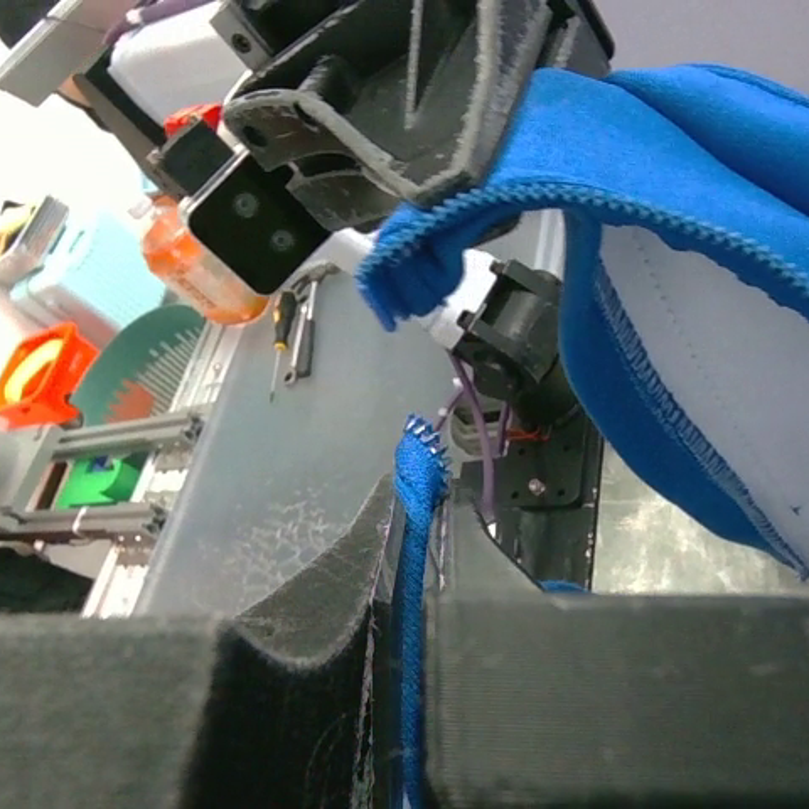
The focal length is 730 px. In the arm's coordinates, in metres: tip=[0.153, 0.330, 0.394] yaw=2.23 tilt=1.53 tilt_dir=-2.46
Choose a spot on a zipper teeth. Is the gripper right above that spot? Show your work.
Zipper teeth: at (548, 194)
Spot straight below the gripper: (759, 793)
Offset right in the picture: about 0.043 m (measured in the arm's xy plane; from this camera angle, the point appears left of the landing spot)
Offset up in the picture: about 0.028 m
Picture right, in the arm's axes = (cos(yaw), sin(yaw)) = (cos(2.23), sin(2.23)) = (-0.612, 0.790)
Picture up, in the arm's axes = (-sin(yaw), cos(yaw)) = (-0.790, -0.612)
Move = offset right * picture right + offset up * picture up = 0.043 * (-0.612, 0.790) + 0.028 * (-0.790, -0.612) = (-0.048, 0.017) m
New position = tip + move = (0.153, 0.330) + (-0.048, 0.017) = (0.105, 0.347) m
Distance to move = sqrt((-0.048)^2 + 0.017^2) = 0.051 m
Lined up (within 0.02 m)? 0.051 >= 0.02, so no
